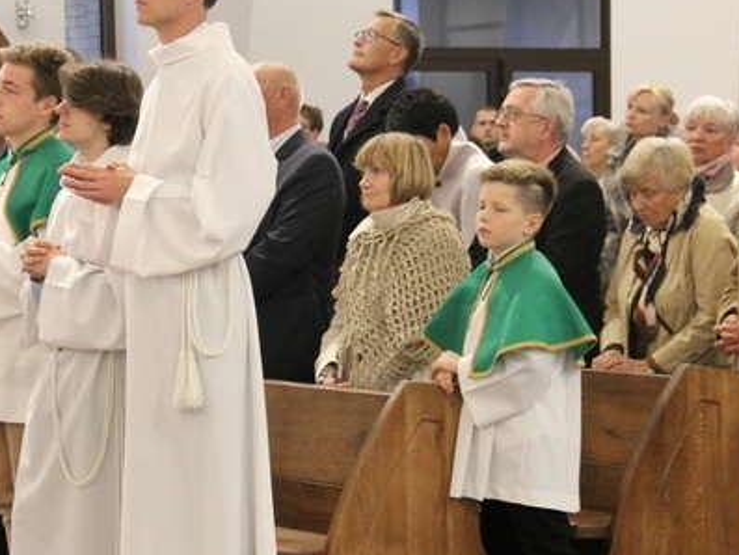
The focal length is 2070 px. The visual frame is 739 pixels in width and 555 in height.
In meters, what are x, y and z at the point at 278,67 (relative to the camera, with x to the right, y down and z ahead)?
(-0.28, -0.64, 6.35)

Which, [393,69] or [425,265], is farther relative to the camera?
[393,69]

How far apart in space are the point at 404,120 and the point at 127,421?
5.35 feet

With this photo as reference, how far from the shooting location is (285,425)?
17.7ft

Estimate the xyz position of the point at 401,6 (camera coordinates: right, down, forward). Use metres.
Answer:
(0.22, -1.90, 14.51)

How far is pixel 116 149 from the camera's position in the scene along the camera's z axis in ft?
17.1

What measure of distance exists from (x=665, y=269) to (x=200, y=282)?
1.54 meters

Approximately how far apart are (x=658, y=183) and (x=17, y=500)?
1.92 metres

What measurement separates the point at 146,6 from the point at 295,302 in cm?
130

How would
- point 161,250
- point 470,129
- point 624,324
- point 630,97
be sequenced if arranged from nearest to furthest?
1. point 161,250
2. point 624,324
3. point 630,97
4. point 470,129

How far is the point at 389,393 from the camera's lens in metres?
5.14

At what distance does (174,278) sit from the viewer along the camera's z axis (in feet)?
15.6

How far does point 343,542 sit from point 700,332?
4.42 feet

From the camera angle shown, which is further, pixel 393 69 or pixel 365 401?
pixel 393 69

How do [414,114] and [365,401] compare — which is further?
[414,114]

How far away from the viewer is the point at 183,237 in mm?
4706

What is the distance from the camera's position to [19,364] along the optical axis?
5.37 m

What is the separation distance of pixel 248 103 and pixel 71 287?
63 cm

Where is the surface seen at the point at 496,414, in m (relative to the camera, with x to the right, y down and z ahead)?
(0.30, 0.32, 4.87)

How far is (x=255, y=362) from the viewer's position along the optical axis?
4823 millimetres

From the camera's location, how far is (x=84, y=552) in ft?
16.5

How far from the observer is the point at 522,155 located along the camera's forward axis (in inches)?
234

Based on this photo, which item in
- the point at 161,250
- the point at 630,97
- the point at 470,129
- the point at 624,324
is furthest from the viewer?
the point at 470,129
